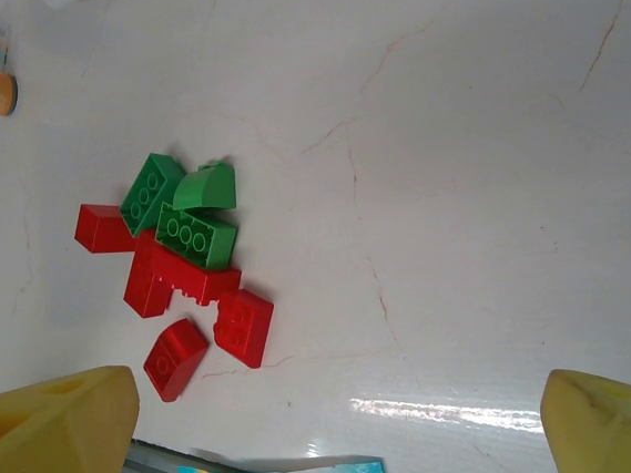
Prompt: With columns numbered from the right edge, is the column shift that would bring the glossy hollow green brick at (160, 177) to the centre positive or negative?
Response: Negative.

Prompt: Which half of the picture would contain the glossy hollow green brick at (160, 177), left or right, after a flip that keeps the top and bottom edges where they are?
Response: Right.

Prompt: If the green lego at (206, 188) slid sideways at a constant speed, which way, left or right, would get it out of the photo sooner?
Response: Left.

